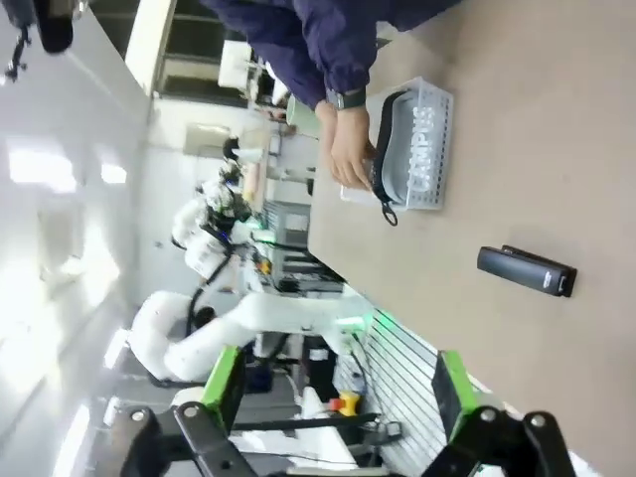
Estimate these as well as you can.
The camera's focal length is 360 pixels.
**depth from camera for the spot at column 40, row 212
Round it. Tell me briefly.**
From the lens, the spot at column 40, row 212 is about 2.44 m away.

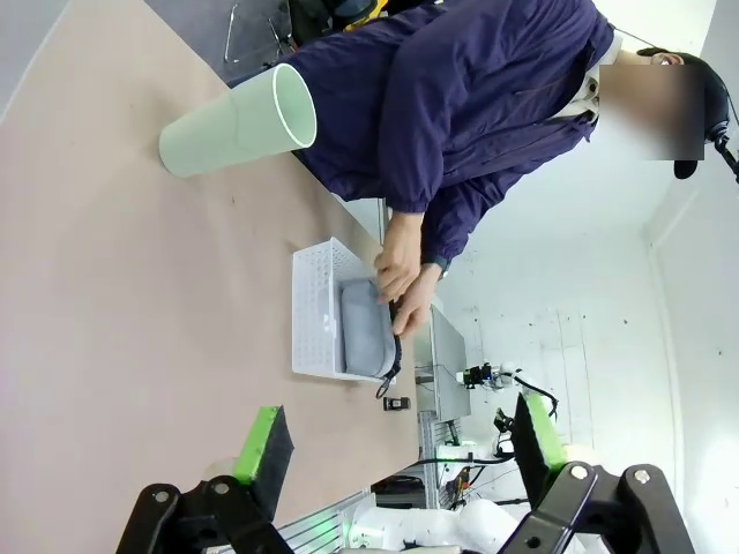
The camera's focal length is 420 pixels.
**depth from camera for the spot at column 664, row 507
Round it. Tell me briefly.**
From the lens, the spot at column 664, row 507 is about 0.07 m away.

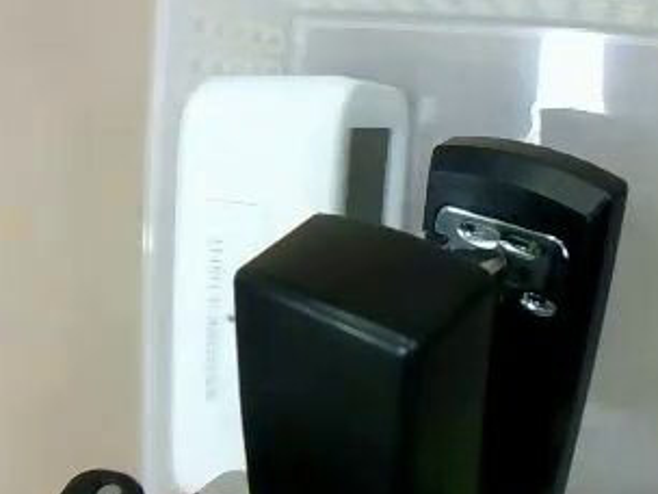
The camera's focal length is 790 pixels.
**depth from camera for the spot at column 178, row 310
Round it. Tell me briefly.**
From the lens, the spot at column 178, row 310 is about 0.22 m away.

